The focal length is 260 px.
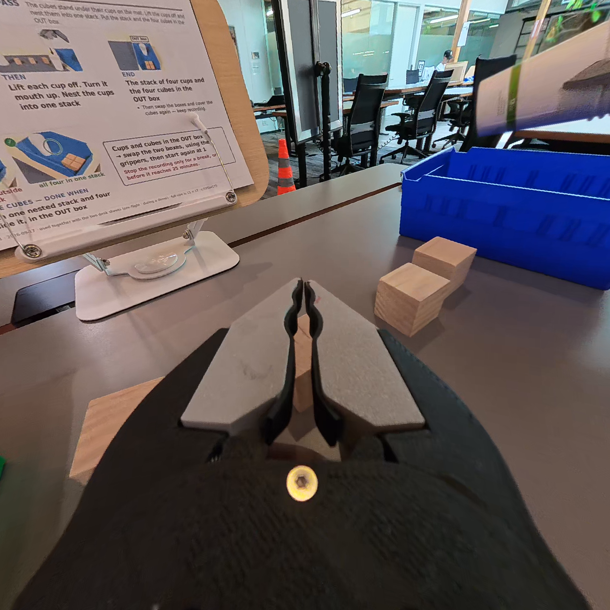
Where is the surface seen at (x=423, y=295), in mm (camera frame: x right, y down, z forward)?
(114, -9, 244)

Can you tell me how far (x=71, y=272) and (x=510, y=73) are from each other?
0.67 meters

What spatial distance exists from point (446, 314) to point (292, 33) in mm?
778

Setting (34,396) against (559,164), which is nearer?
(34,396)

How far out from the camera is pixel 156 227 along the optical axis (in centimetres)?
28.2

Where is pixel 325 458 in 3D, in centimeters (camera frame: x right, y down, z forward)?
(1.5, 11.3, 18.9)

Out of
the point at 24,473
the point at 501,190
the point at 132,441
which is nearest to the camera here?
the point at 132,441

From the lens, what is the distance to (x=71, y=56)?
22.8 centimetres

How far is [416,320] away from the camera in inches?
10.15

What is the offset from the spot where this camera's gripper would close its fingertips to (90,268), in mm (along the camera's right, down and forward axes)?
(-348, -45, 264)

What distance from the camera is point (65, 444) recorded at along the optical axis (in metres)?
0.21

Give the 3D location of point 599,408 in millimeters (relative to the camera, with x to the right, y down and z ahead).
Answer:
(234, 82, 203)

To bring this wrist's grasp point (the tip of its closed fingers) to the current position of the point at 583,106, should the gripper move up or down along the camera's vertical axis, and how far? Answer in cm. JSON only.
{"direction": "up", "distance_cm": 19.7}

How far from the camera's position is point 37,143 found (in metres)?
0.23

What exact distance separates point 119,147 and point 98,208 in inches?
2.57

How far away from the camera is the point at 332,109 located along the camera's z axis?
0.82 m

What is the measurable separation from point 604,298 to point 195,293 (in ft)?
1.65

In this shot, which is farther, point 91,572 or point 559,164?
point 559,164

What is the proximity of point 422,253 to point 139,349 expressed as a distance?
34.1 cm

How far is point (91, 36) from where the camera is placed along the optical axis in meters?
0.23

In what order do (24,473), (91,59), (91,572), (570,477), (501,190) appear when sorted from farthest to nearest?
(501,190) > (91,59) > (24,473) > (570,477) > (91,572)

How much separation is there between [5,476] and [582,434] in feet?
1.42

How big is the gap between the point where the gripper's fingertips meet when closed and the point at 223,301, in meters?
0.21

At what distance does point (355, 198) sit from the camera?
602mm

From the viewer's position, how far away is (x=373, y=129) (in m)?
2.88

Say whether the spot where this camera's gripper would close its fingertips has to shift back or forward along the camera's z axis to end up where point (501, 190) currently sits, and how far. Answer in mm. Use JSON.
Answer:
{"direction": "forward", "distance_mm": 152}

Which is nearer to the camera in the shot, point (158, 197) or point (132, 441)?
point (132, 441)
